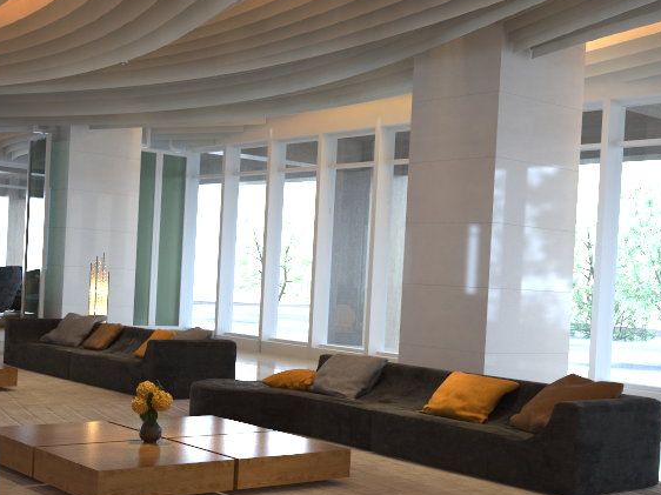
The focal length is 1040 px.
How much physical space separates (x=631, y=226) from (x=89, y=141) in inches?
378

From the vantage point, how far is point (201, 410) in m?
8.50

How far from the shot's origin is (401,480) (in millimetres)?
6440

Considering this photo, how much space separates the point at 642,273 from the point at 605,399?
558 centimetres

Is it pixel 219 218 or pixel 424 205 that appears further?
pixel 219 218

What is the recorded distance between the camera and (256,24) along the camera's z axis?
36.4ft

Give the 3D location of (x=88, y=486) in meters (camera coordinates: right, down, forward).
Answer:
(-1.21, 1.21, 5.36)

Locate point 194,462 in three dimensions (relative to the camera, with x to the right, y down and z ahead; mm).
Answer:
(-720, 1149, 5608)

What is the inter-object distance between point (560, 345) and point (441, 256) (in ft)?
5.04

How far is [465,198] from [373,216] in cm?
501

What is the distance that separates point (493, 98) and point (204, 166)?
33.5ft

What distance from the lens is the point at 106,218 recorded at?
58.8 feet

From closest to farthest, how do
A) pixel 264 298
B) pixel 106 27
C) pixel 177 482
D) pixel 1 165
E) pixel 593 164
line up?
pixel 177 482 < pixel 106 27 < pixel 593 164 < pixel 264 298 < pixel 1 165

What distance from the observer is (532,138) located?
10.2 metres

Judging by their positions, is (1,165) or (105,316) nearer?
(105,316)

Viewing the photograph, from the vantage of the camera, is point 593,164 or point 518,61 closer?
point 518,61

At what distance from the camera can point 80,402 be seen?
9650 mm

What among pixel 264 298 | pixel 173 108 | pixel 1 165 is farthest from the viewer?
pixel 1 165

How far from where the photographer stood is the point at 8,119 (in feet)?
58.5

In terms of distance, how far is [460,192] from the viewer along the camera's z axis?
1021 cm

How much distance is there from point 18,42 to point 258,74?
2.79 metres

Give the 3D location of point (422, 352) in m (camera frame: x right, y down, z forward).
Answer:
(0.93, 1.06, 10.50)

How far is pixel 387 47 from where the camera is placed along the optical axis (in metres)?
10.8
